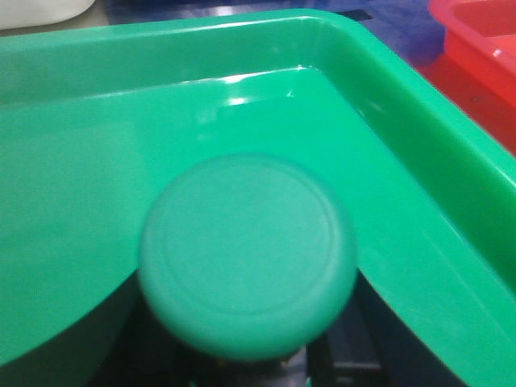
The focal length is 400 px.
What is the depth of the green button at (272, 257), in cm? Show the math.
Real size ~ 3.7 cm
Edges: (141, 257), (355, 257)
Apparent size = 355 - 141 = 214 px
Distance = focal length * real size / apparent size = 400 * 3.7 / 214 = 6.9 cm
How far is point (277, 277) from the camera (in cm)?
6.5
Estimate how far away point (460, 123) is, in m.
0.181
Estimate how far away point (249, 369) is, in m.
0.077
